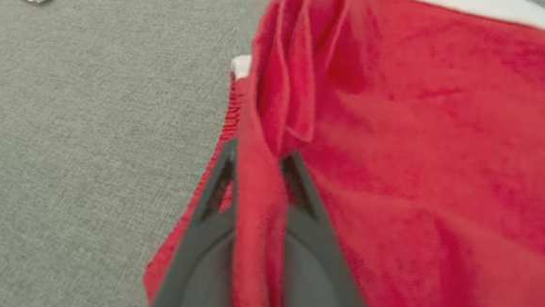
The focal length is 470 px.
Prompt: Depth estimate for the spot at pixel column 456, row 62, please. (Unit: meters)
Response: Depth: 0.173 m.

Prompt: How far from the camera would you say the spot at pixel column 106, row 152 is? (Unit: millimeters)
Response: The depth is 215 mm.

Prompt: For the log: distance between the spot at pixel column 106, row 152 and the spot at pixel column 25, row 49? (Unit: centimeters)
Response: About 13.0 cm, straight-line.

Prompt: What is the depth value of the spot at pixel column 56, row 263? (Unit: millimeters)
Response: About 190 mm from the camera.

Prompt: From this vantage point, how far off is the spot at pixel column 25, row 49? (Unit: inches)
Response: 11.4 in or so.

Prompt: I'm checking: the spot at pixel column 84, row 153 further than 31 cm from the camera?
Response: No

